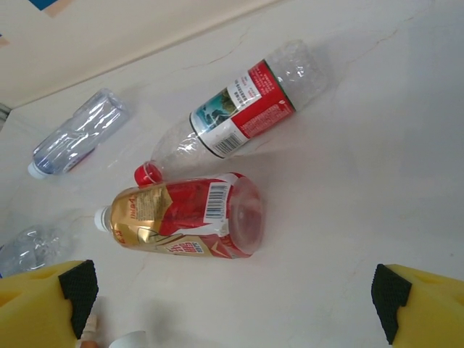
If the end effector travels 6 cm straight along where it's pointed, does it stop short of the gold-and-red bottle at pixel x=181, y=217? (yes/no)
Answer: yes
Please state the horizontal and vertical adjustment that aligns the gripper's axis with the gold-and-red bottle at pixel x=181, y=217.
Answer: left 4.3 cm; down 6.5 cm
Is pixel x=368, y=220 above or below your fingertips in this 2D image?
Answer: above
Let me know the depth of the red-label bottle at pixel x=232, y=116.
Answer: ~26.4 cm
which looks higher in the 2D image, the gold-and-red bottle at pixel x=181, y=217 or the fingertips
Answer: the gold-and-red bottle at pixel x=181, y=217
